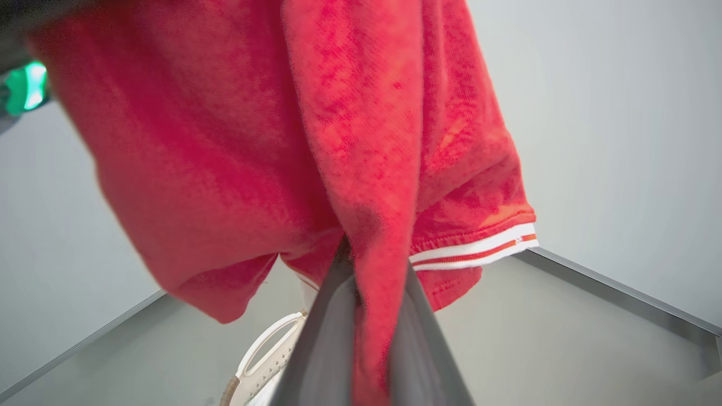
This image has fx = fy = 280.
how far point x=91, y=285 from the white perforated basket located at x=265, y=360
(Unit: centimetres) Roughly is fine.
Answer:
34
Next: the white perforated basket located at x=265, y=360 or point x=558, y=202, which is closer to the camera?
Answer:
white perforated basket located at x=265, y=360
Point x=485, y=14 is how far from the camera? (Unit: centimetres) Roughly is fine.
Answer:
47
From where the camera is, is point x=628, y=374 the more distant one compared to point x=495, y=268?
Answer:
No.
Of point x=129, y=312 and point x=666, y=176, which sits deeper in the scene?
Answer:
point x=129, y=312
